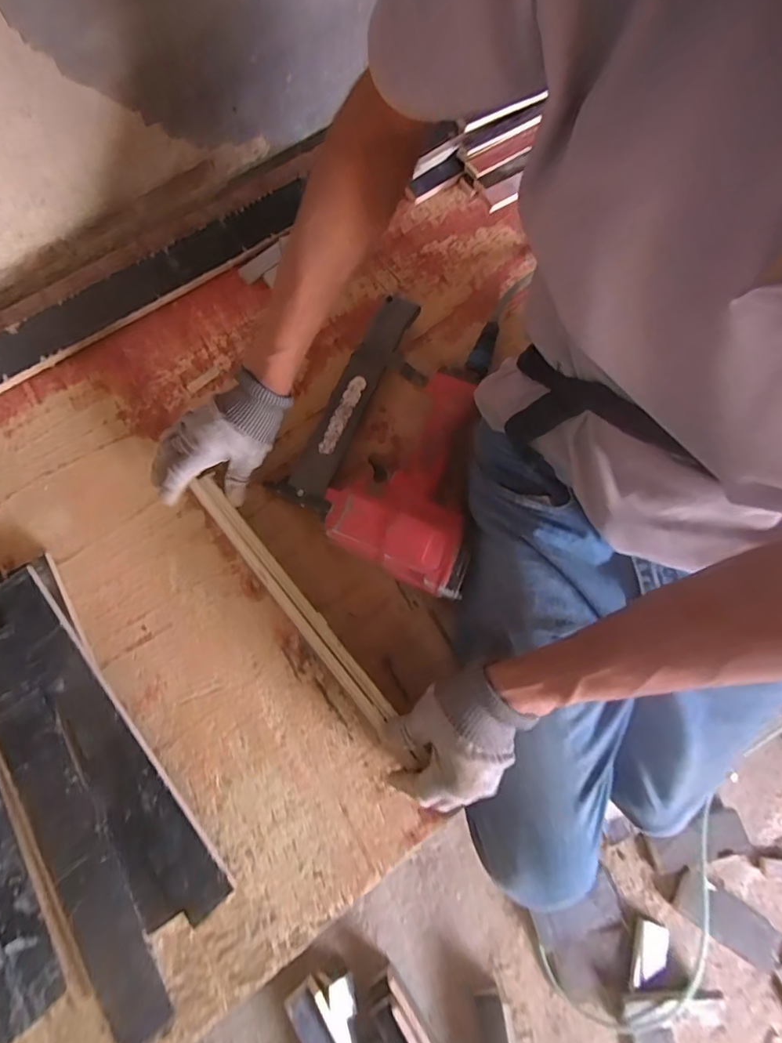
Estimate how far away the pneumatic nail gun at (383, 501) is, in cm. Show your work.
Edge pixels: (492, 319), (423, 593)
True span ≈ 32.9 cm
Apparent span = sqrt((492 - 423)^2 + (593 - 319)^2) = 283 px
Focal length ≈ 490 px
Depth = focal length * true span / apparent span = 490 * 32.9 / 283 = 57.0 cm
